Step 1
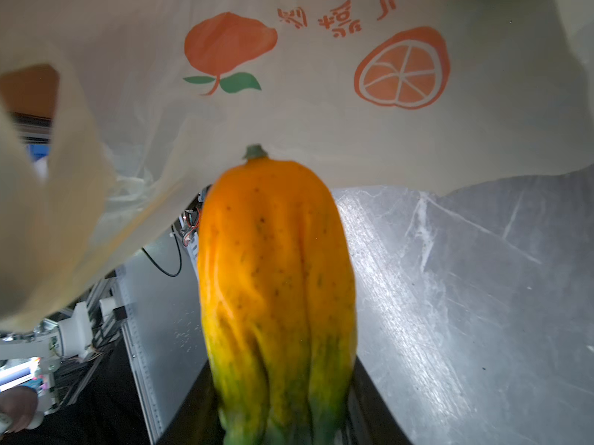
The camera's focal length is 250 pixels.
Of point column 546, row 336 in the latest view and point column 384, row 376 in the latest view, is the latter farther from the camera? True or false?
True.
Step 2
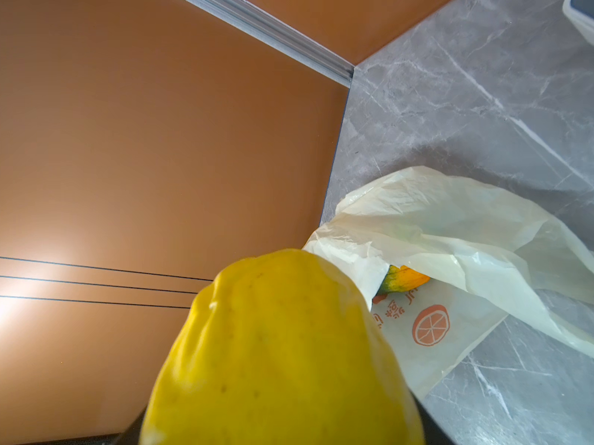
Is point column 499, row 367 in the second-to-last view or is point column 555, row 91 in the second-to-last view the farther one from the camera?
Checking point column 499, row 367 in the second-to-last view against point column 555, row 91 in the second-to-last view, the farther from the camera turns out to be point column 499, row 367 in the second-to-last view.
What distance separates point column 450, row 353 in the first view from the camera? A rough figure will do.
The camera sees point column 450, row 353 in the first view at a depth of 18 cm.
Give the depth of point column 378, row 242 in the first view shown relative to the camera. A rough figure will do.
The camera is separated from point column 378, row 242 in the first view shown by 21 cm.
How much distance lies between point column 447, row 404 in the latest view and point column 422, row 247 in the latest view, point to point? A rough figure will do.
From point column 447, row 404 in the latest view to point column 422, row 247 in the latest view it is 21 cm.
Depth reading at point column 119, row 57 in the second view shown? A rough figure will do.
The camera sees point column 119, row 57 in the second view shown at a depth of 51 cm.
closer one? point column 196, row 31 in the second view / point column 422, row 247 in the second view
Of the two, point column 196, row 31 in the second view and point column 422, row 247 in the second view, the one nearest the camera is point column 422, row 247 in the second view.
